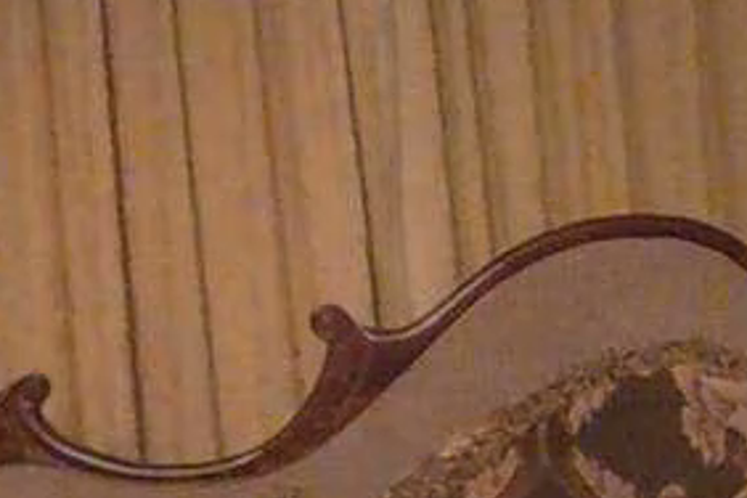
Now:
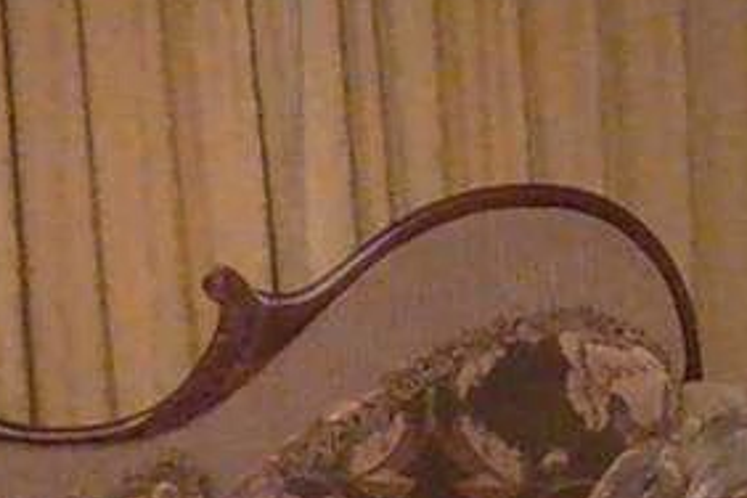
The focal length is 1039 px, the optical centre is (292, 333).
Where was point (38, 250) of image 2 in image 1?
[144, 289]
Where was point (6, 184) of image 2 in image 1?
[113, 226]
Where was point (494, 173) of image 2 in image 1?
[595, 203]
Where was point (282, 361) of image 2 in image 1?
[389, 397]
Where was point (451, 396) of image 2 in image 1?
[563, 431]
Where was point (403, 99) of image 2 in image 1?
[501, 130]
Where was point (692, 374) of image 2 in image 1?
out of view
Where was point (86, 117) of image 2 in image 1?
[188, 159]
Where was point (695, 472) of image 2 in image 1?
out of view
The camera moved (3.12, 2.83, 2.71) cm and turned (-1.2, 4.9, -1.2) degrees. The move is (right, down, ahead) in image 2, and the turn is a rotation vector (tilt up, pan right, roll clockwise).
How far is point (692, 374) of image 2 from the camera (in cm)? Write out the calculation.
Match in image 1: out of view, so can't triangulate
Estimated depth ≈ 175.7 cm
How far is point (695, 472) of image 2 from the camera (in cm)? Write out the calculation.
Match in image 1: out of view, so can't triangulate
Estimated depth ≈ 116.9 cm
